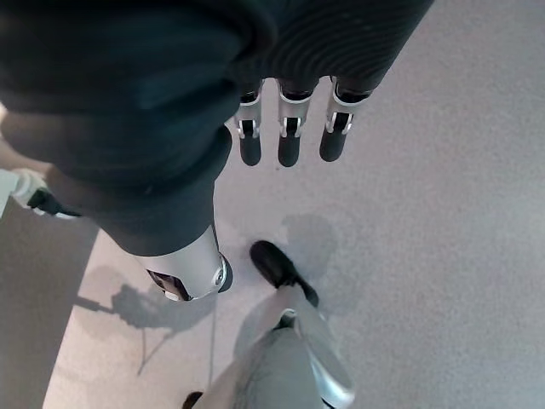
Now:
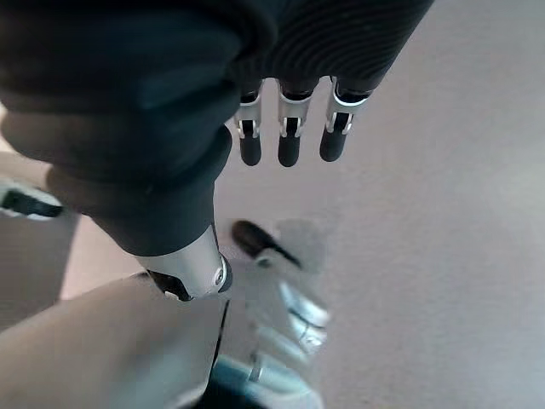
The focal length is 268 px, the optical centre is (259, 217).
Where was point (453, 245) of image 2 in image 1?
[487, 295]
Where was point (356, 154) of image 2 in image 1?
[390, 184]
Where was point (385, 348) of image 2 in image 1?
[399, 394]
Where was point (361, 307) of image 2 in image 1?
[378, 348]
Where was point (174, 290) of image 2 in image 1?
on the gripper
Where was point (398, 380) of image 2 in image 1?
out of view
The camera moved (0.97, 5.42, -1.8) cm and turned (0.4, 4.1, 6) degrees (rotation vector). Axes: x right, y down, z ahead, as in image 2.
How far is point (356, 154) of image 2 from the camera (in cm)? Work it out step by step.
In image 1: (390, 184)
Lens distortion: small
With the camera's turn undone = (390, 184) rotated by (-0.4, -4.1, -6) degrees = (363, 175)
Disparity in y = 175 − 154 = 21 px
Pixels from centre = 175 − 217 = -42 px
Depth = (focal length × move down − pixels from centre × move ahead) / disparity = (268 × 5.42 − (-42) × (-1.8)) / 21 = (1452.56 − 75.6) / 21 = 1376.96 / 21 = 65.6 cm
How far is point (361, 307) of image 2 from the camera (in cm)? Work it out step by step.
In image 1: (378, 348)
Lens distortion: small
With the camera's turn undone = (378, 348) rotated by (-0.4, -4.1, -6) degrees = (369, 334)
Disparity in y = 334 − 307 = 27 px
Pixels from centre = 334 − 217 = 117 px
Depth = (focal length × move down − pixels from centre × move ahead) / disparity = (268 × 5.42 − 117 × (-1.8)) / 27 = (1452.56 − (-210.6)) / 27 = 1663.16 / 27 = 61.6 cm
